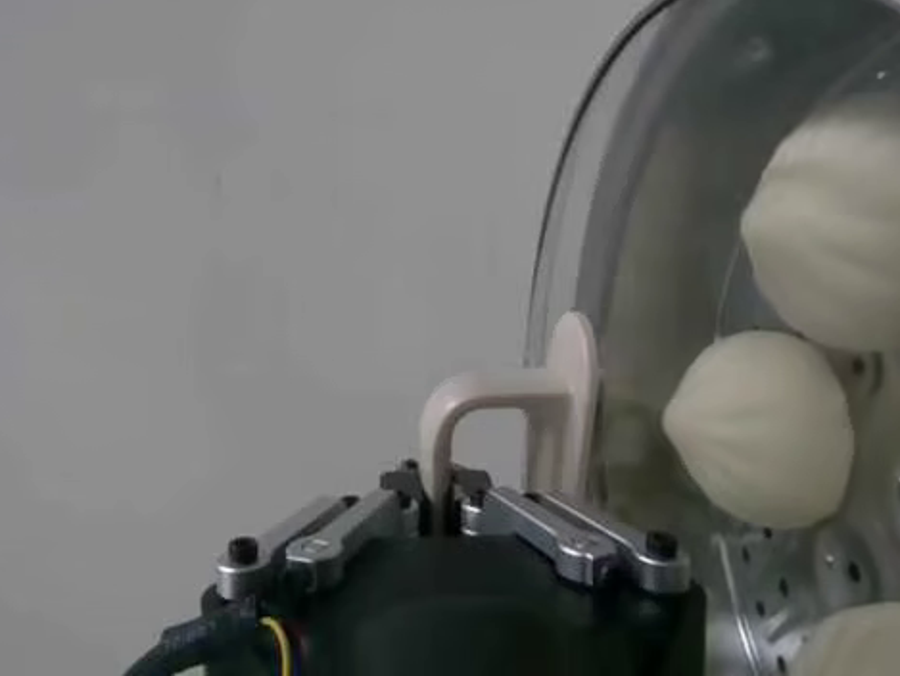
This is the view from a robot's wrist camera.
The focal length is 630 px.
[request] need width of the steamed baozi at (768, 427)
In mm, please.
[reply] 62 millimeters
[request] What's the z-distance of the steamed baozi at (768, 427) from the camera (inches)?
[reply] 8.9 inches
